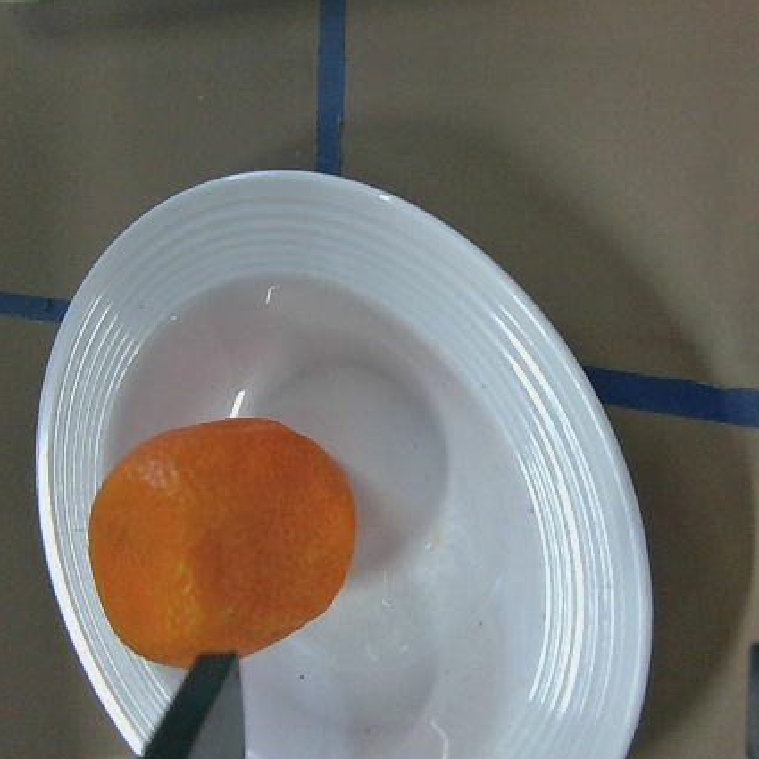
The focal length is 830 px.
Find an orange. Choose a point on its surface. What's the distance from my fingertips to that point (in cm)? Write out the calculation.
Where the fingertips would meet: at (491, 672), depth: about 16.0 cm
Orange: at (220, 527), depth: about 21.9 cm
Ahead = object depth - fingertip depth = 21.9 - 16.0 = 5.9 cm
Right of the fingertips: about -6.8 cm
Down from the fingertips: about -1.6 cm
Distance = sqrt(ahead^2 + right^2 + down^2) = sqrt(5.9^2 + (-6.8)^2 + (-1.6)^2) = 9.1 cm
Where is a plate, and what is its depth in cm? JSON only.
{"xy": [474, 663], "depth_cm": 24.7}
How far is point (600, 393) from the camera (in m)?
0.23
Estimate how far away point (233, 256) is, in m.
0.25
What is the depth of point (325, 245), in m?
0.23
